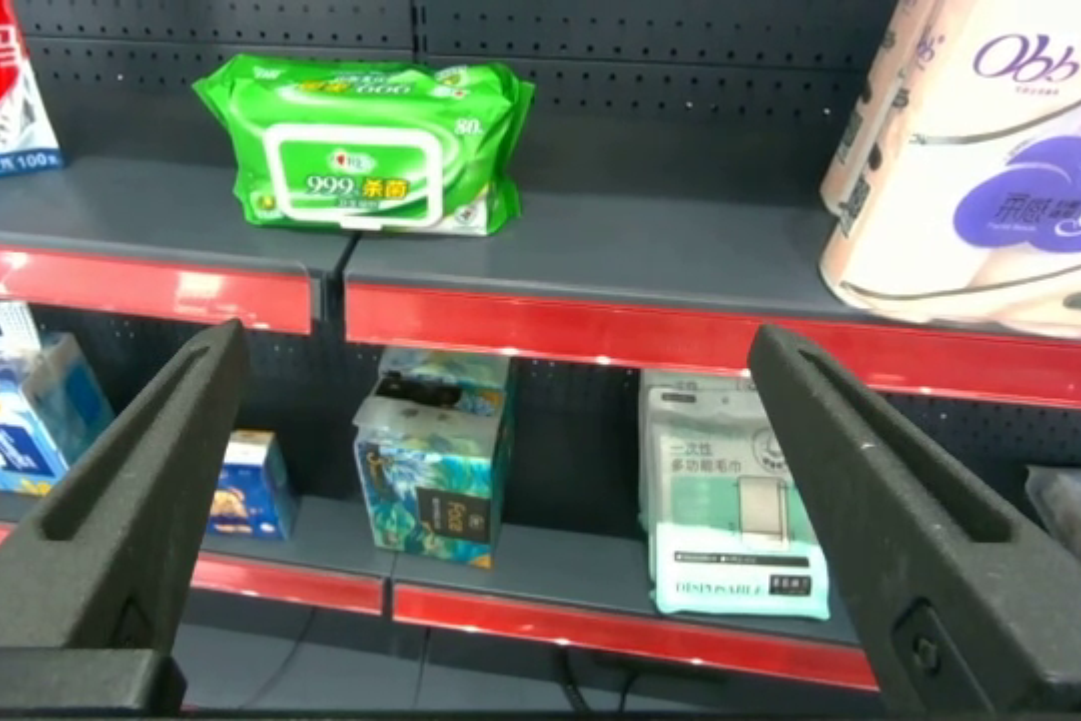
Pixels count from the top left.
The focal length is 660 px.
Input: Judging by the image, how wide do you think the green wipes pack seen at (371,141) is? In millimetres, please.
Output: 112
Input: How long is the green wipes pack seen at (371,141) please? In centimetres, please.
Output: 18.4
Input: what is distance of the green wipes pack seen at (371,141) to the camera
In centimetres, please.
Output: 41.5
